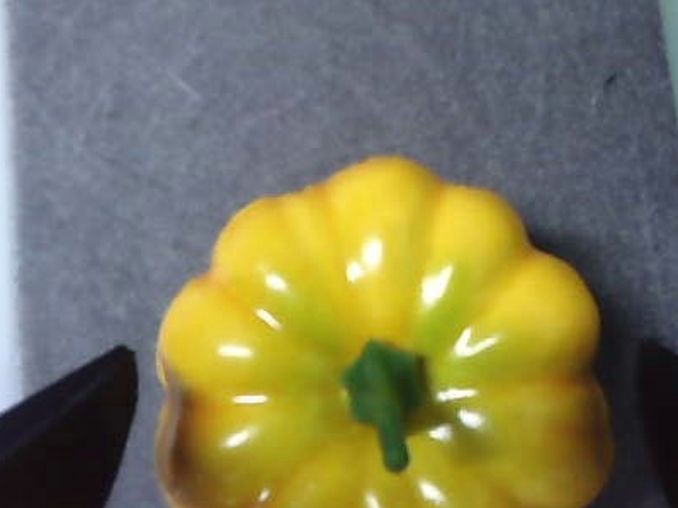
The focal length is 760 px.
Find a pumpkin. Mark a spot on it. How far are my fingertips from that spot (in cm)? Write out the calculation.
Where the fingertips would meet: at (391, 370), depth ~ 12.3 cm
Pumpkin: at (386, 386), depth ~ 11.3 cm
Forward = object depth - fingertip depth = 11.3 - 12.3 = -1.0 cm
Right of the fingertips ~ -0.1 cm
Down from the fingertips ~ 0.0 cm
Total distance = sqrt(forward**2 + right**2 + down**2) = sqrt((-1.0)**2 + (-0.1)**2 + 0.0**2) = 1.0 cm
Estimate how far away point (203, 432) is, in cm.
11.8
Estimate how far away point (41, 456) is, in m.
0.09
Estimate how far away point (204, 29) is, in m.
0.18
